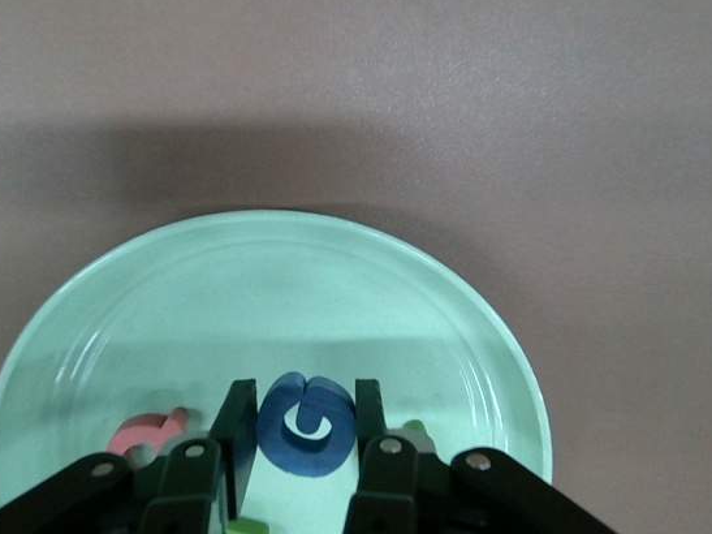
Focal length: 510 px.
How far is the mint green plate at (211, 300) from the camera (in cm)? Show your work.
Physical size ≈ 16.6 cm
Opposite edges: (4, 366), (515, 339)
Apparent size = sqrt((515 - 4)^2 + (366 - 339)^2) = 512 px
Depth = focal length * physical size / apparent size = 510 * 16.6 / 512 = 16.5 cm
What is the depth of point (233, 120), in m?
0.18
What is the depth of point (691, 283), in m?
0.19
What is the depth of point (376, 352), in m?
0.19
